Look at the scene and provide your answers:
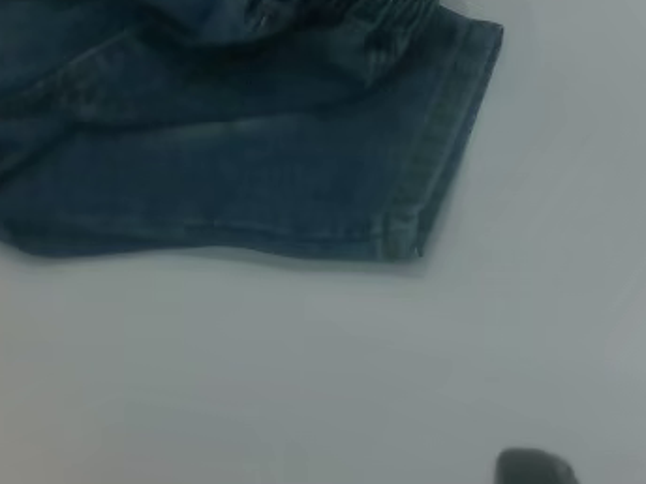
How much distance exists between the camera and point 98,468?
0.477 metres

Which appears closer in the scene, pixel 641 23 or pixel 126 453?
pixel 126 453

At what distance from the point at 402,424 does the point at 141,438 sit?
0.110 m

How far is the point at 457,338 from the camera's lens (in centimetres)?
51.7

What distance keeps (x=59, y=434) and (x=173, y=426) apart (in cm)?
4.8

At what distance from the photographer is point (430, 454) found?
480 millimetres

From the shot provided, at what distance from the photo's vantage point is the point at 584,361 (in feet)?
1.674

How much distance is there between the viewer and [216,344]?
1.687 ft

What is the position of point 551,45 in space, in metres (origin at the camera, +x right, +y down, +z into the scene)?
(0.129, -0.111, 0.642)

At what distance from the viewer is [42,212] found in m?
0.546

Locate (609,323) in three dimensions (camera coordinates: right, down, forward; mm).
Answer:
(131, 38, 522)

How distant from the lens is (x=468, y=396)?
19.59 inches

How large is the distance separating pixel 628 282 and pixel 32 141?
0.960 ft

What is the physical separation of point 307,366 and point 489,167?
0.501ft

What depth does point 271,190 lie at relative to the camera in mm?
559

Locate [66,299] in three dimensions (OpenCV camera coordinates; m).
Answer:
(-0.118, 0.026, 0.531)

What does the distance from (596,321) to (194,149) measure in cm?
21.2

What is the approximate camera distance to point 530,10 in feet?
2.172

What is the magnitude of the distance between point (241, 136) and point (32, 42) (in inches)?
4.56
